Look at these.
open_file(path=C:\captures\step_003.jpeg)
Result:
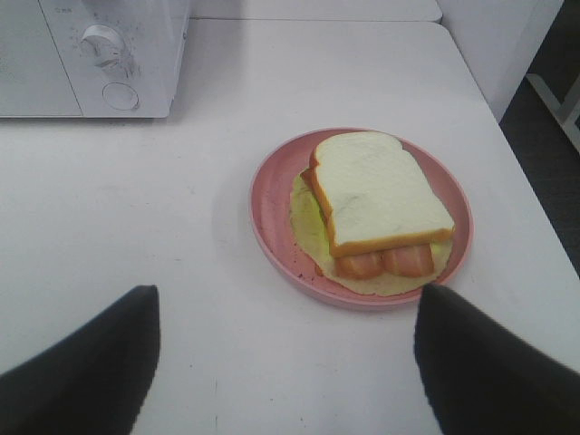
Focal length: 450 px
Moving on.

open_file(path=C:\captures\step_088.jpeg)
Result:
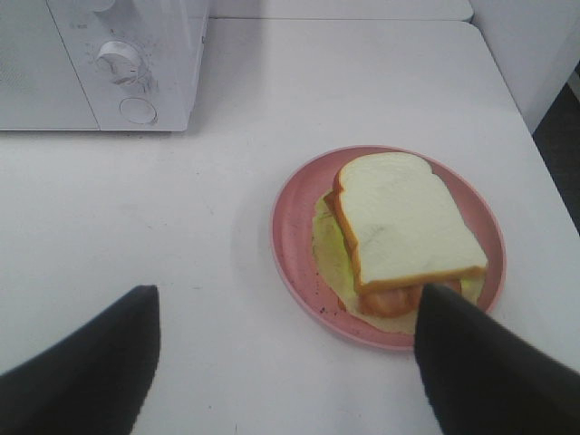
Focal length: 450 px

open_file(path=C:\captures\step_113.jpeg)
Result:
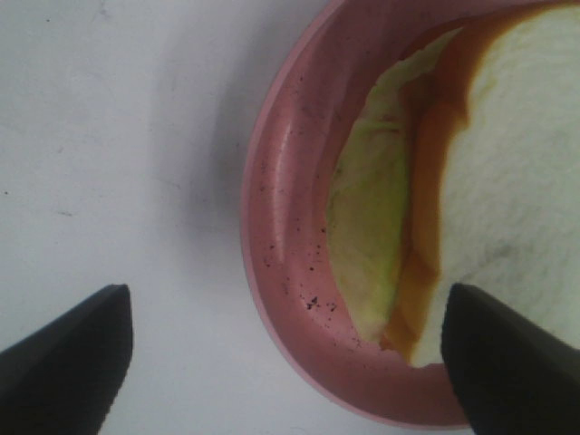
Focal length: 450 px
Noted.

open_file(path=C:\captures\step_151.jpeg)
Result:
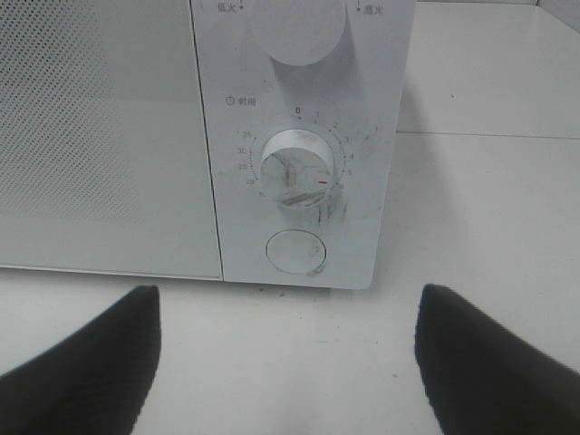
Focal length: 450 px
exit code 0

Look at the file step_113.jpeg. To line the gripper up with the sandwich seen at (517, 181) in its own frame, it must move 2.0 centimeters up.
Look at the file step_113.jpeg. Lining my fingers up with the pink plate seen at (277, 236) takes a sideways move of 0.4 centimeters to the left.
